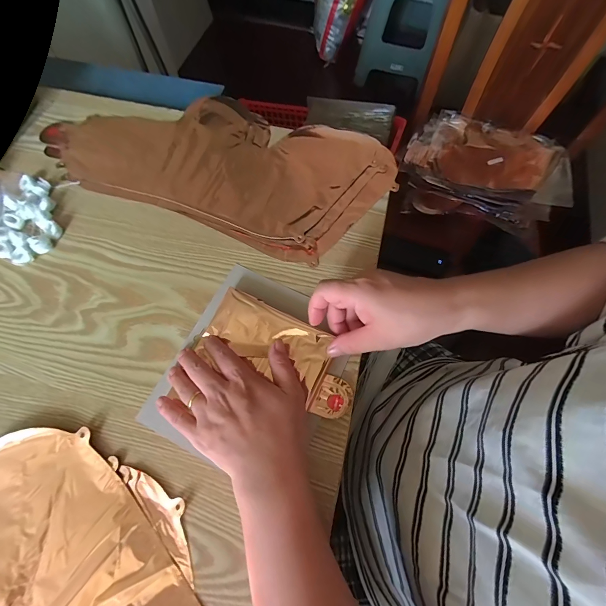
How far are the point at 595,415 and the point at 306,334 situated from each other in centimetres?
22.0

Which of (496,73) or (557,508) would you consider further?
(496,73)

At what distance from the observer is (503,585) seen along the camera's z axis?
184 millimetres

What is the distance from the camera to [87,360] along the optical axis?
334 millimetres

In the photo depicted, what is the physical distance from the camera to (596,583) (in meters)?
0.146

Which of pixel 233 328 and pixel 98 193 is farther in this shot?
pixel 98 193

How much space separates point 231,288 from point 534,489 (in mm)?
295

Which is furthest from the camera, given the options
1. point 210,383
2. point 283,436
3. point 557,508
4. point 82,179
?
point 82,179

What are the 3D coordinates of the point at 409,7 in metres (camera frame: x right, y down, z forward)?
(0.564, -1.559, 1.650)

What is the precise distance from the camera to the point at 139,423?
0.310 m

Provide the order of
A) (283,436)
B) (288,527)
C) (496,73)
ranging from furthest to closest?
(496,73) > (283,436) > (288,527)

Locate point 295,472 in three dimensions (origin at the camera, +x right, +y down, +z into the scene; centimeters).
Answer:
(-0.6, 12.9, 23.8)

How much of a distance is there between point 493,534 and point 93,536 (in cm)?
32.1

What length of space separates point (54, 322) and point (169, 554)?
0.876 ft

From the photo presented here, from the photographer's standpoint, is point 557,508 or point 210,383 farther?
point 210,383

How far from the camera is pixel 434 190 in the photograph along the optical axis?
2.319 feet

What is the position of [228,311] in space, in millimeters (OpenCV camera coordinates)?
(-80, 9, 338)

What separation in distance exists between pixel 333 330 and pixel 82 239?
12.98 inches

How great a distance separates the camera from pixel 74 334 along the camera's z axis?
34.4 cm

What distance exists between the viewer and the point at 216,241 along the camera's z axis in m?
0.385

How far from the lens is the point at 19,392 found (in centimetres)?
32.4

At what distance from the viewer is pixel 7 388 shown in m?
0.327
